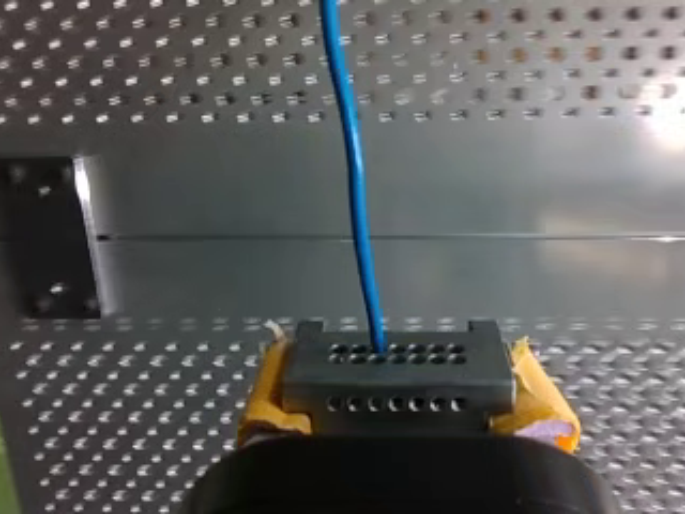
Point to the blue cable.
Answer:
(352, 161)

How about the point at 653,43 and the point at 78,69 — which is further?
the point at 78,69

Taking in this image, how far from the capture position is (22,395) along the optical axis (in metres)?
0.433

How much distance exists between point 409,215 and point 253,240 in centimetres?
9.4

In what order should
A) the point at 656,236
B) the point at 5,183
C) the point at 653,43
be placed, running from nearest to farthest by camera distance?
the point at 653,43
the point at 656,236
the point at 5,183

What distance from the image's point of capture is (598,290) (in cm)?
37.4

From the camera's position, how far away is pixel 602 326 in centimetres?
37.9

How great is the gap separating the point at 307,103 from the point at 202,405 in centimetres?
20.4

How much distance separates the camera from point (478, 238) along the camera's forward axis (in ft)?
1.224

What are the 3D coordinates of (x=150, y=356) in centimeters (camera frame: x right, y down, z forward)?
(-12.1, 6.3, 41.6)

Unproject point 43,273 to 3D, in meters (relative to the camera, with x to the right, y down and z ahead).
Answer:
(-0.179, 0.010, 0.403)

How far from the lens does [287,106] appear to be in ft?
1.193

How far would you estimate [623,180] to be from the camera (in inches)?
13.99

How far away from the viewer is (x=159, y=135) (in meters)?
0.376

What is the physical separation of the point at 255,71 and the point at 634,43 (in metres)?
0.203

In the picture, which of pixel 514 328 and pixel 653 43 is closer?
pixel 653 43

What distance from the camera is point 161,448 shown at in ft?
1.424

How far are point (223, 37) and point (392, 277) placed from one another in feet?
0.535
